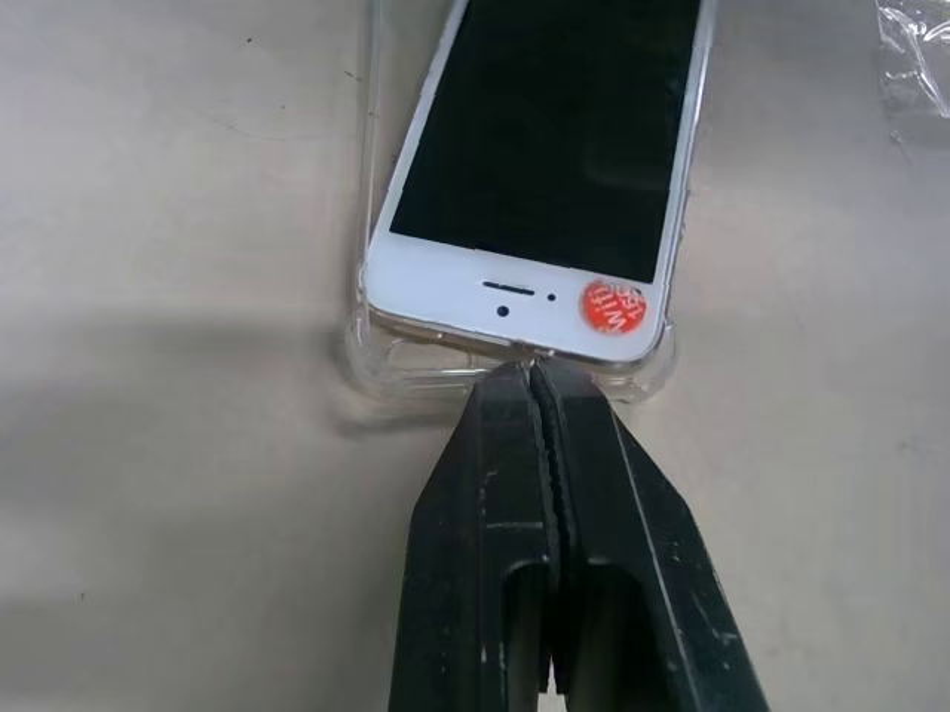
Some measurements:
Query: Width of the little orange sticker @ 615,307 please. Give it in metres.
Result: 0.012 metres.
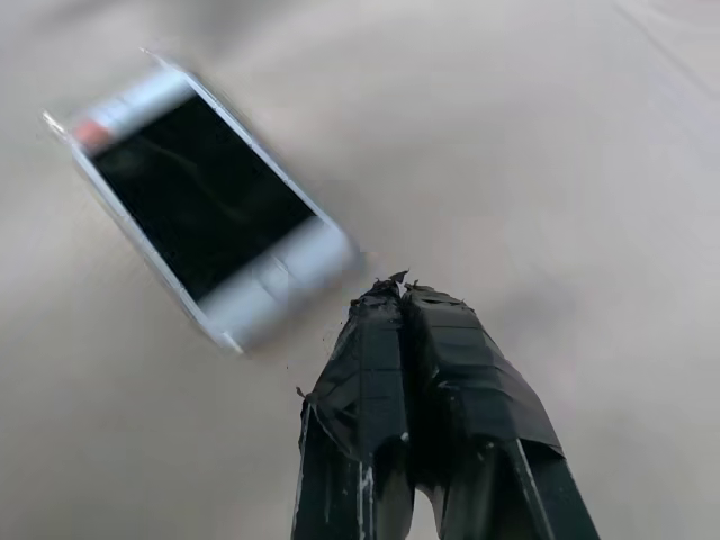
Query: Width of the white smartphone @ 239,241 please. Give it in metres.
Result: 0.060 metres.
